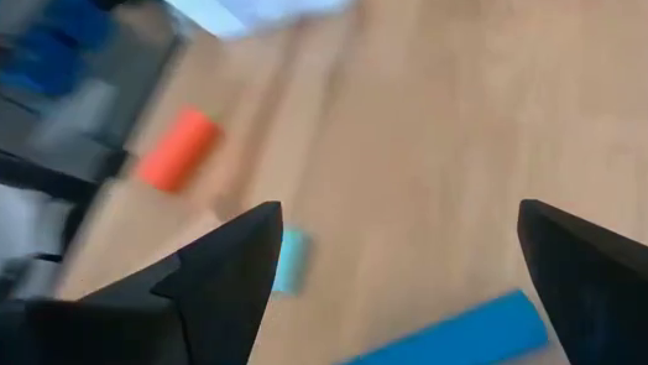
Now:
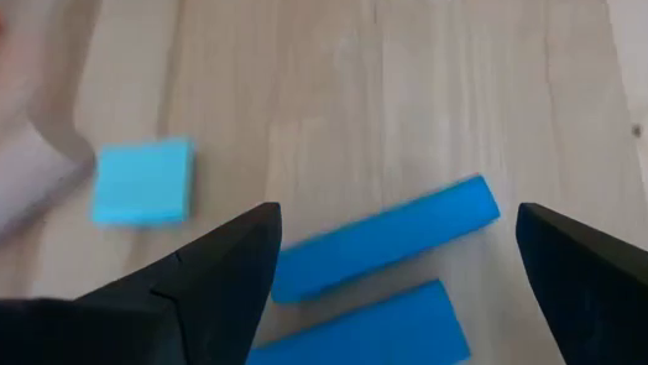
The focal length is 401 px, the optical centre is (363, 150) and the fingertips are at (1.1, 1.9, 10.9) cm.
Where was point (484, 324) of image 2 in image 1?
out of view
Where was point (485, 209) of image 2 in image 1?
[532, 330]
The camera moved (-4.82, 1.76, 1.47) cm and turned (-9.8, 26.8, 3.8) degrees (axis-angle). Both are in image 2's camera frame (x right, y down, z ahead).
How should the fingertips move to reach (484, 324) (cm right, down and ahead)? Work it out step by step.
Same point in image 1: out of view, so can't triangulate
Depth ≈ 13.4 cm
Right of the camera = (x − centre x) × depth / focal length = (484 − 363) × 13.4 / 401 = 4.0 cm
Down from the camera = (y − centre y) × depth / focal length = (324 − 150) × 13.4 / 401 = 5.8 cm
From the fingertips = (right, down, depth) − fingertips = (4.0, 5.8, 13.4) − (1.1, 1.9, 10.9) = (2.9, 3.9, 2.5) cm
Would the fingertips close on that exact spot? no
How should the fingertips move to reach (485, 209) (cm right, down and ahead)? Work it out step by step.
Same point in image 1: (532, 330)
Lens distortion: small
Without the rotation = (532, 330) rotated by (9.8, -26.8, -3.8) degrees = (339, 237)
Parallax in x = 339 − 485 = -146 px
Pixels from centre = 339 − 363 = -24 px
Depth = (focal length × move right − pixels from centre × move ahead) / parallax = (401 × (-4.82) − (-24) × 1.47) / (-146) = (-1932.82 − (-35.28)) / (-146) = -1897.54 / (-146) = 13.0 cm
Right of the camera = (x − centre x) × depth / focal length = (485 − 363) × 13.0 / 401 = 4.0 cm
Down from the camera = (y − centre y) × depth / focal length = (209 − 150) × 13.0 / 401 = 1.9 cm
From the fingertips = (right, down, depth) − fingertips = (4.0, 1.9, 13.0) − (1.1, 1.9, 10.9) = (2.9, 0.0, 2.1) cm
Would the fingertips close on that exact spot? no
